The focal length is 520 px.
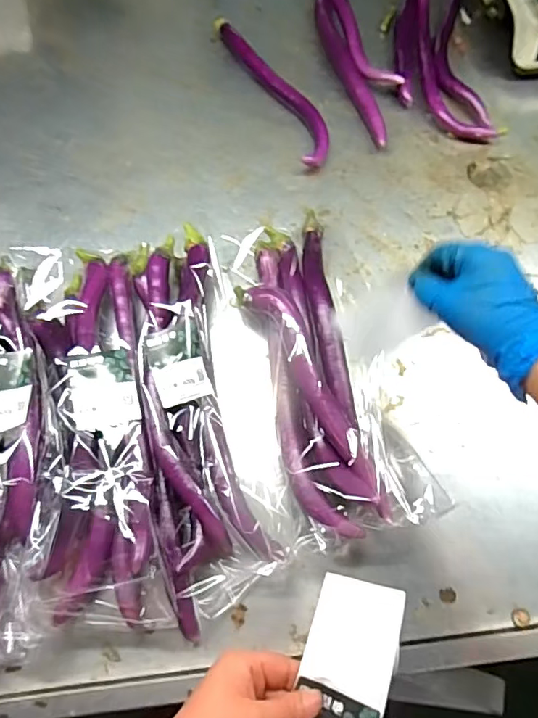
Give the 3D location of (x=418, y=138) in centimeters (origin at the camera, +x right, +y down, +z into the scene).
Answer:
(20.8, -30.6, 72.2)

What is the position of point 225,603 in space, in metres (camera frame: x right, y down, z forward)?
(-0.041, 0.227, 0.483)

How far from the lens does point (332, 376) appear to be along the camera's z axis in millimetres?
542

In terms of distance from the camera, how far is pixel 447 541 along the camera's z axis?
0.51 meters

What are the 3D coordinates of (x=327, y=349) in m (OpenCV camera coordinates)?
(0.062, -0.010, 0.548)

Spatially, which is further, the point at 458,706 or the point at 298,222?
the point at 458,706

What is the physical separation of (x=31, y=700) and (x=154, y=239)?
50.0 cm

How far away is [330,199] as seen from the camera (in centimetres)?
68.0

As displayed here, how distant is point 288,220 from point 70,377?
0.34 m

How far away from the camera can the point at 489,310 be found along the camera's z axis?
0.35m

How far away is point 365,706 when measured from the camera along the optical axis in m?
0.35

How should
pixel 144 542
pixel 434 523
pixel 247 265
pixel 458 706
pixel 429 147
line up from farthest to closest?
pixel 458 706
pixel 429 147
pixel 247 265
pixel 434 523
pixel 144 542

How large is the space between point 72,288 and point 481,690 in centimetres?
116.8

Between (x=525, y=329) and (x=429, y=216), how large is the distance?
1.225 feet

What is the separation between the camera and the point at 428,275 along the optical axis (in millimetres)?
404

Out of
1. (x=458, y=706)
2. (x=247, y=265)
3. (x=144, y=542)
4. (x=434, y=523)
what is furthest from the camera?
(x=458, y=706)

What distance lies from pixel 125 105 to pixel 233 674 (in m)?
0.73

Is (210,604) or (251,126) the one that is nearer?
(210,604)

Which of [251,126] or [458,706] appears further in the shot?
[458,706]

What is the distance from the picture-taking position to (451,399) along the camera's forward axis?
570 millimetres

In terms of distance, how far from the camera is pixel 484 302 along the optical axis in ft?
1.15

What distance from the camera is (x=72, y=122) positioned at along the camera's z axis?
74.0 cm

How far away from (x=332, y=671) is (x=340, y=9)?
2.878ft
